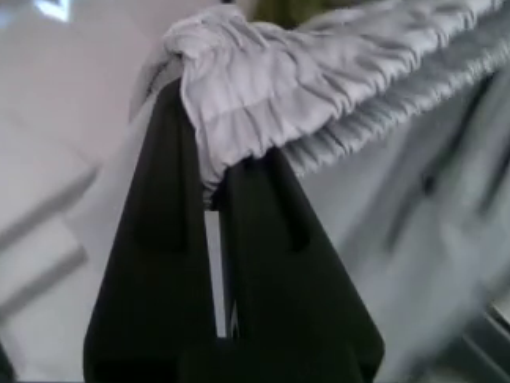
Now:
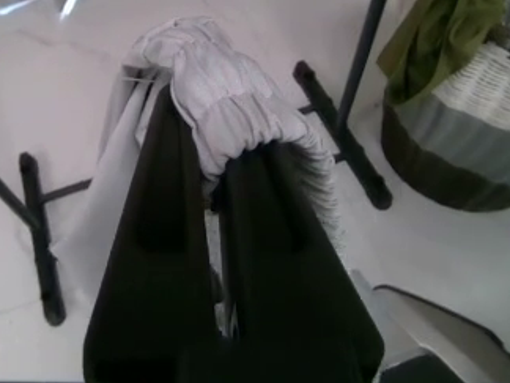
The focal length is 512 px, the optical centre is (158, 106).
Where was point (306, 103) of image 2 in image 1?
hidden
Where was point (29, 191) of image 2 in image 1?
out of view
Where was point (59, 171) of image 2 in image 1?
out of view
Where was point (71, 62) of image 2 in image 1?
out of view
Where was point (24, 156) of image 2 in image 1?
out of view
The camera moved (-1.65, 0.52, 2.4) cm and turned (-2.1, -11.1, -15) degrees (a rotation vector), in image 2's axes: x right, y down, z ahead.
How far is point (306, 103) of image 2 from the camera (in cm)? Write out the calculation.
In image 1: hidden, so can't triangulate
Depth ≈ 123.0 cm
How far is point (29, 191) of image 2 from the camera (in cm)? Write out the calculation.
In image 1: out of view, so can't triangulate
Depth ≈ 117.0 cm
